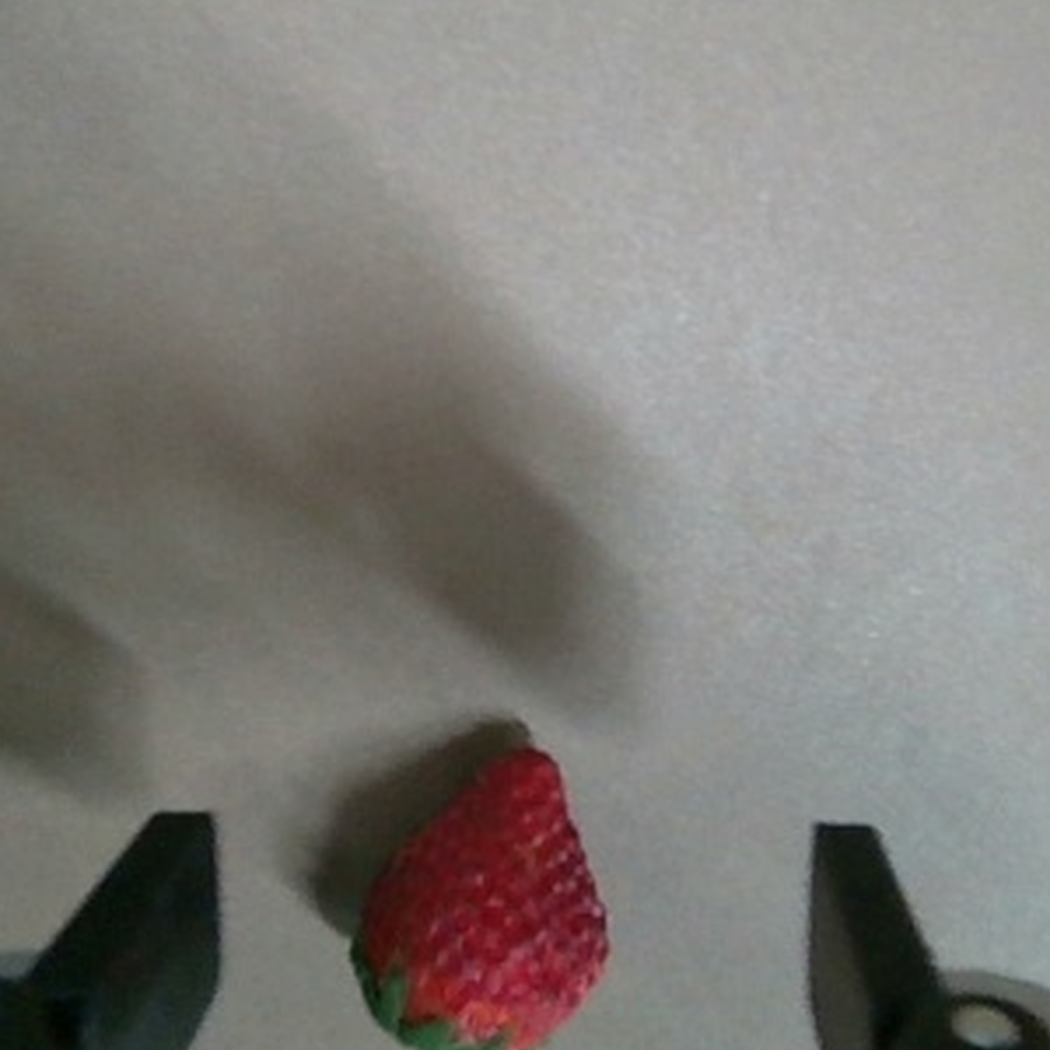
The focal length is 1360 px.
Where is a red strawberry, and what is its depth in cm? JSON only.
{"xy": [484, 943], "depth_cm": 16.7}
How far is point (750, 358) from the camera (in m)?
0.175
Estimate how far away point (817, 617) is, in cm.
18.8
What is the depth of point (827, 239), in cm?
17.3
